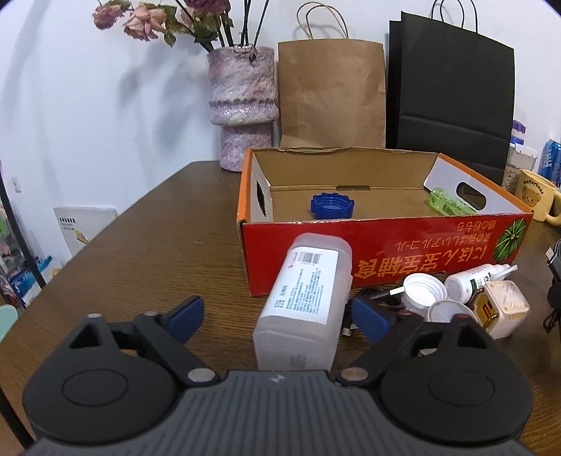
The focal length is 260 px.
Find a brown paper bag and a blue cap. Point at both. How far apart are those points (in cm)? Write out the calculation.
Brown paper bag: pixel (330, 95), depth: about 43.0 cm
Blue cap: pixel (332, 206), depth: about 31.6 cm
Difference in the image plane: about 22.5 cm
Depth difference = 43.0 - 31.6 = 11.4 cm
Distance = sqrt(difference in the image plane^2 + depth difference^2) = sqrt(22.5^2 + 11.4^2) = 25.2 cm
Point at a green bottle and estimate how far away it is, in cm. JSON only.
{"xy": [451, 203], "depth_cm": 30.6}
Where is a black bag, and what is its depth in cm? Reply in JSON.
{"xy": [452, 88], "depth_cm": 33.2}
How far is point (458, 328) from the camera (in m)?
0.075
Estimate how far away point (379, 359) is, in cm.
6.5
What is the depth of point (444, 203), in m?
0.319
